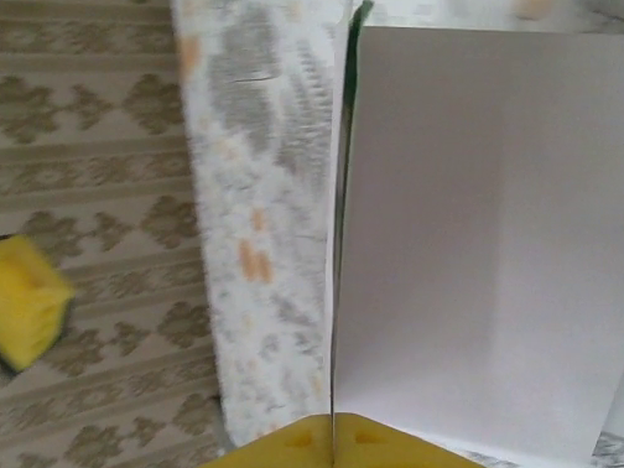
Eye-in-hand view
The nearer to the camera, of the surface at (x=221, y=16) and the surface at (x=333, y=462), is the surface at (x=333, y=462).
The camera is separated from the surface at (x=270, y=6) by 12.0 inches.
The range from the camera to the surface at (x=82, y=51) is 21.0 inches.
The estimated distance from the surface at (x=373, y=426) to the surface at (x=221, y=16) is 14.6 inches.
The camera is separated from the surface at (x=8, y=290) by 7.4 inches.
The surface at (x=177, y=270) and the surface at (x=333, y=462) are 23.1 inches apart.
